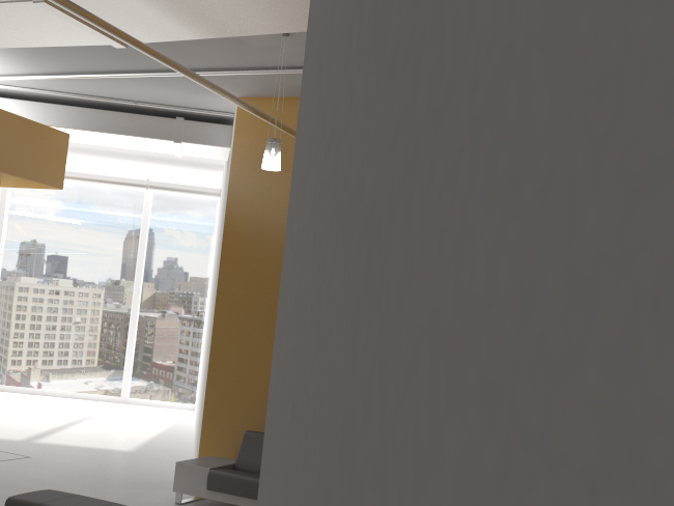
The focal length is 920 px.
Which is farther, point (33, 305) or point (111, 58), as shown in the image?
point (33, 305)

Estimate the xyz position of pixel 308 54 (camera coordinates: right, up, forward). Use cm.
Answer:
(-8, 53, 246)

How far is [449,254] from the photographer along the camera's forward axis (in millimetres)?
852

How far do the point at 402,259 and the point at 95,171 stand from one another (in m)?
17.5

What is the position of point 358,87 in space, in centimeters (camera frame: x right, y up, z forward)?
(3, 27, 152)

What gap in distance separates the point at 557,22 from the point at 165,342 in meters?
18.1

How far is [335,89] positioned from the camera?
71.3 inches

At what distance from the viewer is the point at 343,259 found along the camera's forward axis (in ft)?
4.81

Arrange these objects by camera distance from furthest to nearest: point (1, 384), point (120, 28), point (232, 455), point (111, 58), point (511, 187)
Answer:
1. point (1, 384)
2. point (232, 455)
3. point (111, 58)
4. point (120, 28)
5. point (511, 187)

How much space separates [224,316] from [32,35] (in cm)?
422

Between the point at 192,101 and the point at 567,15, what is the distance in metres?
10.8

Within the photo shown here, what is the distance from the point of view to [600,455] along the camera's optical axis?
51 cm

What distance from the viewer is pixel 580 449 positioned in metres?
0.53

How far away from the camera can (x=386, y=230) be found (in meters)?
1.15

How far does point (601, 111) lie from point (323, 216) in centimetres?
124

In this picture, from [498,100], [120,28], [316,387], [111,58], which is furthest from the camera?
[111,58]

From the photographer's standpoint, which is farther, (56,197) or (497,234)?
(56,197)

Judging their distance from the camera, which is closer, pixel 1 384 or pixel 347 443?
pixel 347 443

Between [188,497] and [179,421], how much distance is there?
6680mm

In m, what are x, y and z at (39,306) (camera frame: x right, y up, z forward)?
(-5.92, -1.07, 17.96)

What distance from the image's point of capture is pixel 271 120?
8438 mm

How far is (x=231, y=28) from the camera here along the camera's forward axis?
6.68 m

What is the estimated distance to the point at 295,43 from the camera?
8430 mm
